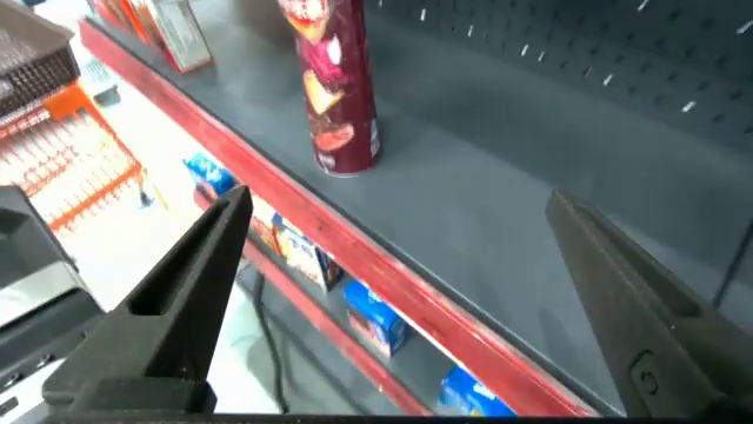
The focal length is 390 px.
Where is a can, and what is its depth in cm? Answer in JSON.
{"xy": [327, 22], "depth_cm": 24.8}
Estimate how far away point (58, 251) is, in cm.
44.1
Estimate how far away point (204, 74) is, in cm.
49.5
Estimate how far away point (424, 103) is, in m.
0.427
